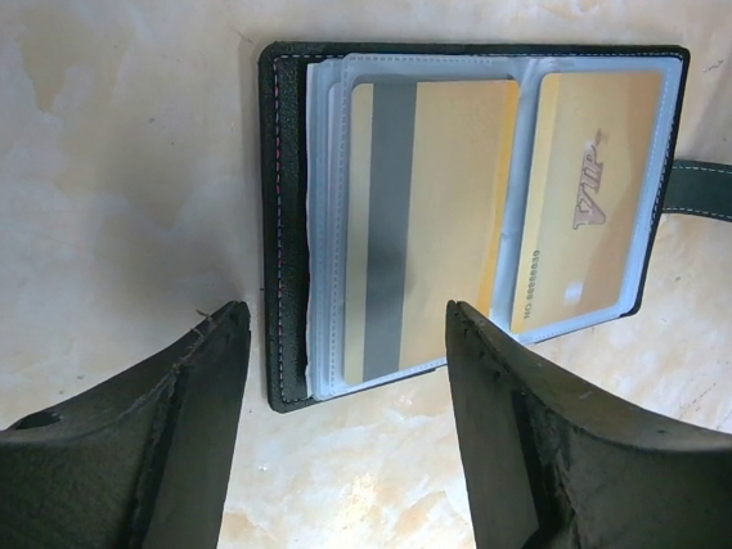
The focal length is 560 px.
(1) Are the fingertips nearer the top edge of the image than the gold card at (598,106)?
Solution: no
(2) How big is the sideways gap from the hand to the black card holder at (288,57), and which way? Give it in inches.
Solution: 0.5 inches to the left
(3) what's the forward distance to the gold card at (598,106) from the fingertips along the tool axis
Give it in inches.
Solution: 2.5 inches
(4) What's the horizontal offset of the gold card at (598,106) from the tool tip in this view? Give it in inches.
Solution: 3.2 inches to the right
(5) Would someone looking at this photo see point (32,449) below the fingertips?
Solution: yes
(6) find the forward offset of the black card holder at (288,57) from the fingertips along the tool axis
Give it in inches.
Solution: 1.3 inches
